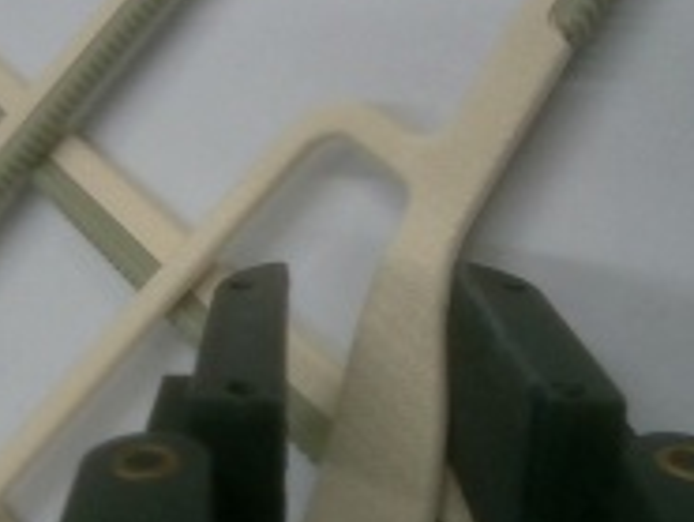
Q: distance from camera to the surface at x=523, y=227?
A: 4.2 inches
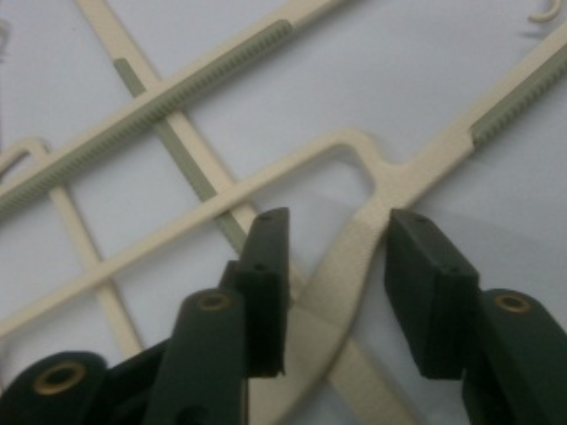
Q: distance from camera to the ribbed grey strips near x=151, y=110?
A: 6.2 inches
